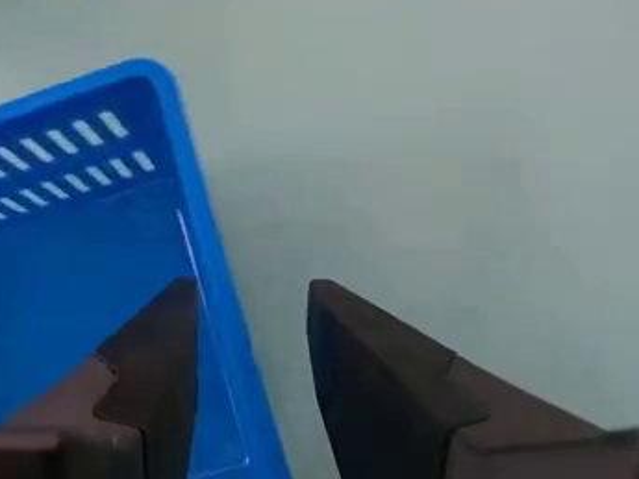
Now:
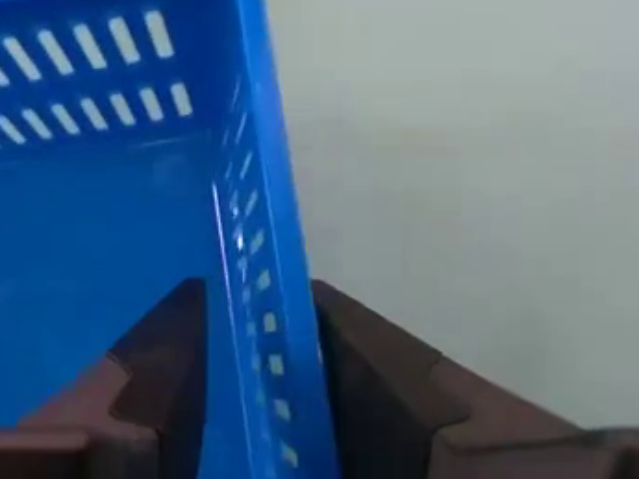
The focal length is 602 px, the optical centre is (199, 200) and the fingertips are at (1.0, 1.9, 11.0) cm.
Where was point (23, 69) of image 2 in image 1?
[15, 164]
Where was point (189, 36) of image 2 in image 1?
[136, 121]
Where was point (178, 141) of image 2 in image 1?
[149, 187]
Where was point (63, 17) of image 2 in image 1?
[39, 128]
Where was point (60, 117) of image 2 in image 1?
[50, 189]
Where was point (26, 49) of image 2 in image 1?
[14, 151]
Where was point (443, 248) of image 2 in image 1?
[362, 254]
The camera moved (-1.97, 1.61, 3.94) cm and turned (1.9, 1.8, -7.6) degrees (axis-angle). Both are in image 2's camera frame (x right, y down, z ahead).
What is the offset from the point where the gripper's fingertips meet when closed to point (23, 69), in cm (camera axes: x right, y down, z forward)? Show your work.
Match in image 1: (15, 164)
Lens distortion: small
Corrected for the turn = (15, 164) rotated by (-1.9, -1.8, 7.6) degrees = (0, 158)
Parallax in y = 158 − 69 = 89 px
Pixels from centre = 158 − 200 = -42 px
Depth = (focal length × move down − pixels from centre × move ahead) / parallax = (602 × 1.61 − (-42) × 3.94) / 89 = (969.22 − (-165.48)) / 89 = 1134.7 / 89 = 12.7 cm
Right of the camera = (x − centre x) × depth / focal length = (23 − 199) × 12.7 / 602 = -3.7 cm
Down from the camera = (y − centre y) × depth / focal length = (69 − 200) × 12.7 / 602 = -2.8 cm
From the fingertips = (right, down, depth) − fingertips = (-3.7, -2.8, 12.7) − (1.0, 1.9, 11.0) = (-4.7, -4.7, 1.7) cm
Between the fingers? no
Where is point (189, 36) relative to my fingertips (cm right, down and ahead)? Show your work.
Match in image 1: (136, 121)
Lens distortion: small
Corrected for the turn = (136, 121) rotated by (-1.9, -1.8, 7.6) degrees = (127, 132)
Parallax in y = 132 − 36 = 96 px
Pixels from centre = 132 − 200 = -68 px
Depth = (focal length × move down − pixels from centre × move ahead) / parallax = (602 × 1.61 − (-68) × 3.94) / 96 = (969.22 − (-267.92)) / 96 = 1237.14 / 96 = 12.9 cm
Right of the camera = (x − centre x) × depth / focal length = (189 − 199) × 12.9 / 602 = -0.2 cm
Down from the camera = (y − centre y) × depth / focal length = (36 − 200) × 12.9 / 602 = -3.5 cm
From the fingertips = (right, down, depth) − fingertips = (-0.2, -3.5, 12.9) − (1.0, 1.9, 11.0) = (-1.2, -5.4, 1.9) cm
Between the fingers? no
